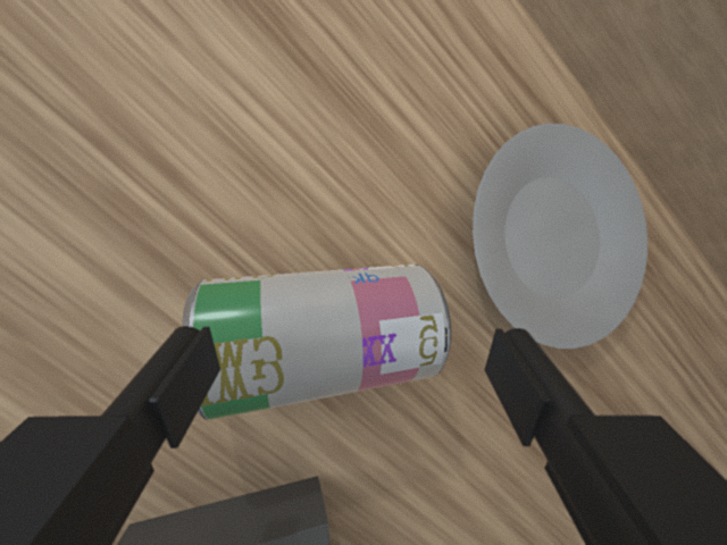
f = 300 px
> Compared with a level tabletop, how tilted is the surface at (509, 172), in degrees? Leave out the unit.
17
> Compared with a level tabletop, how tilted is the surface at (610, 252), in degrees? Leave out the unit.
24
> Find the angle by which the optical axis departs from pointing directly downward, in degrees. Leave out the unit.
16
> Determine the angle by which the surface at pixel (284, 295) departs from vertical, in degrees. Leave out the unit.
47
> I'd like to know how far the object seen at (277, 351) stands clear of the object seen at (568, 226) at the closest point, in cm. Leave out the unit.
5
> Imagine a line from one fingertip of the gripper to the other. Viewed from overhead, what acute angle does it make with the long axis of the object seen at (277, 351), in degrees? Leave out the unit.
5
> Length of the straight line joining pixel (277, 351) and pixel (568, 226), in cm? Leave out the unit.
26
